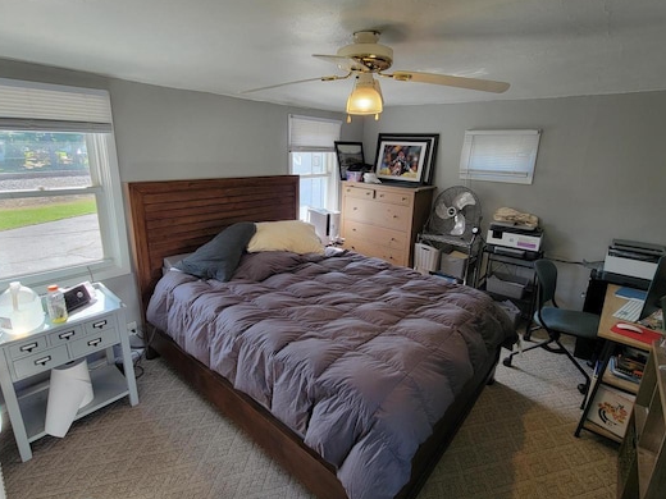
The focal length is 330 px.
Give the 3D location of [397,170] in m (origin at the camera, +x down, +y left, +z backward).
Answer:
(-0.99, -0.81, -4.14)

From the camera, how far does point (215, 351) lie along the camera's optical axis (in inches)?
76.9

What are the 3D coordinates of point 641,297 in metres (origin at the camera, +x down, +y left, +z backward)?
(0.34, -2.22, -2.42)

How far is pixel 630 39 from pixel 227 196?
9.44ft

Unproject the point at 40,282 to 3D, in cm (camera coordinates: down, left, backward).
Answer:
(21, 196, -223)

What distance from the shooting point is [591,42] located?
151 cm

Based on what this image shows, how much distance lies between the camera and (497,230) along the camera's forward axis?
11.0 feet

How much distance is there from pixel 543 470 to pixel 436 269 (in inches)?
81.5

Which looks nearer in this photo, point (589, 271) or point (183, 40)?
point (183, 40)

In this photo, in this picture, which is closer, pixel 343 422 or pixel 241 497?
pixel 343 422

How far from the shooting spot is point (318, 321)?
6.42 ft

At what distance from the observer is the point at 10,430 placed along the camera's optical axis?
6.65ft

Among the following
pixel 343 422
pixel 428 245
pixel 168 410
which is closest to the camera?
pixel 343 422

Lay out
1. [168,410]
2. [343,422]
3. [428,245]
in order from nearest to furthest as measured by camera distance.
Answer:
[343,422], [168,410], [428,245]

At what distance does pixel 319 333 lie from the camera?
6.00 feet

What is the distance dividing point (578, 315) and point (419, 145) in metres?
2.38

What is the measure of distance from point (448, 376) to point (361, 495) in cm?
66

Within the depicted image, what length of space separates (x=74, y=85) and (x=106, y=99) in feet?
0.60

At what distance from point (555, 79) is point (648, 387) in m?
1.98

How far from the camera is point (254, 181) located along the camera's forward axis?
3.28 metres

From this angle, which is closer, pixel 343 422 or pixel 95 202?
pixel 343 422

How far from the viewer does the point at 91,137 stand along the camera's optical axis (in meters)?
2.33

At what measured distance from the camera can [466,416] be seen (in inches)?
86.7
